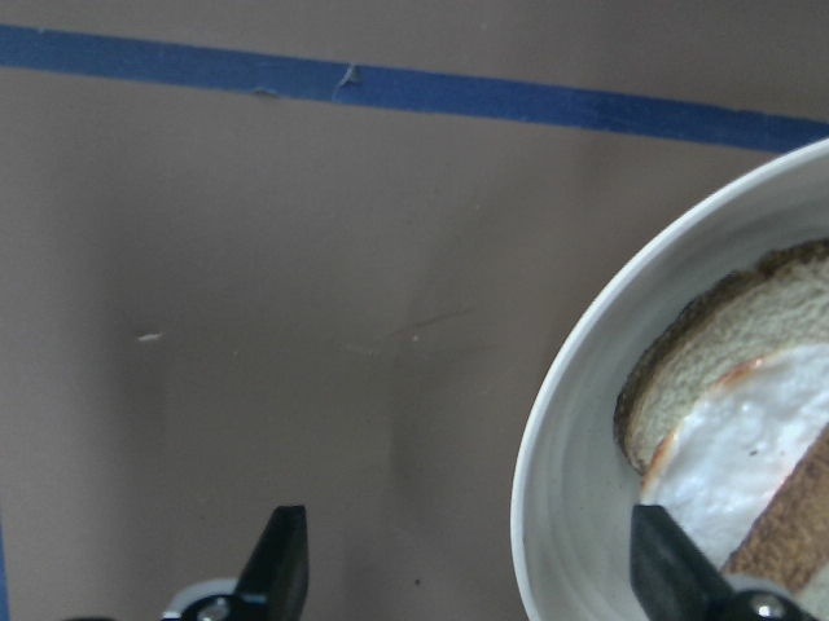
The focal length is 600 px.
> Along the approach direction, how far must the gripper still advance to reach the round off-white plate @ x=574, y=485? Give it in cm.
1.9cm
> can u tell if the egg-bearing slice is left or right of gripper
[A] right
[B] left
A
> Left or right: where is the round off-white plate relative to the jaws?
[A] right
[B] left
A
